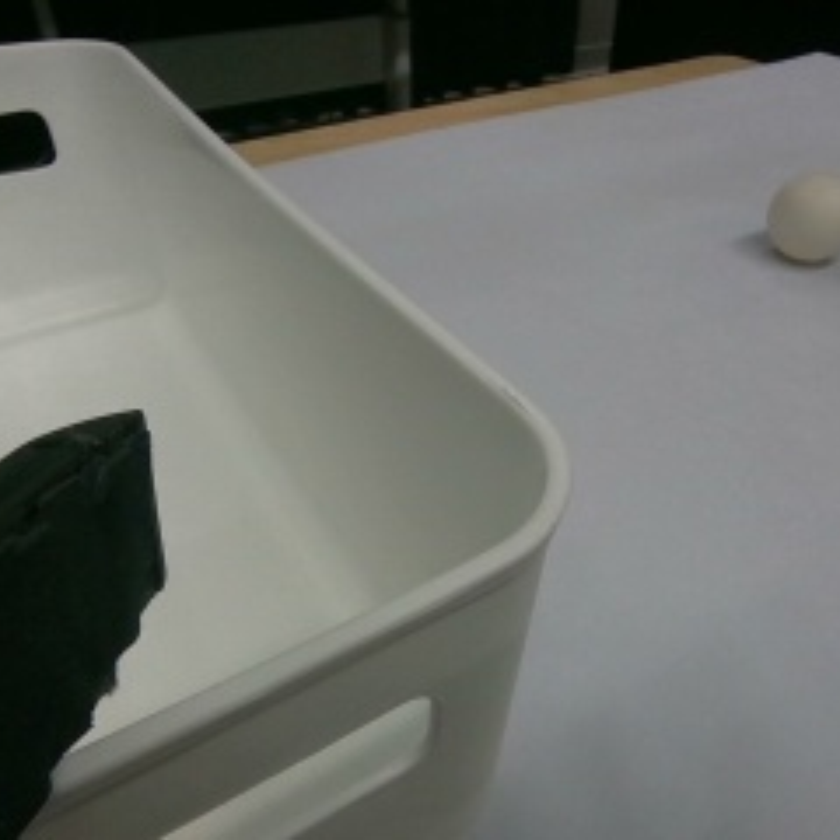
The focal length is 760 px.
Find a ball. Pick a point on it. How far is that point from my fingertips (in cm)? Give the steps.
Where the fingertips would meet: at (527, 470), depth ≈ 11.4 cm
Ball: at (817, 218), depth ≈ 33.6 cm
Ahead = object depth - fingertip depth = 33.6 - 11.4 = 22.2 cm
Right of the fingertips ≈ 14.8 cm
Down from the fingertips ≈ -9.7 cm
Distance = √(ahead² + right² + down²) = √(22.2² + 14.8² + (-9.7)²) = 28.4 cm
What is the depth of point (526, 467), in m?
0.11
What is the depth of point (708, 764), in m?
0.17
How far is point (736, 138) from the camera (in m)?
0.49
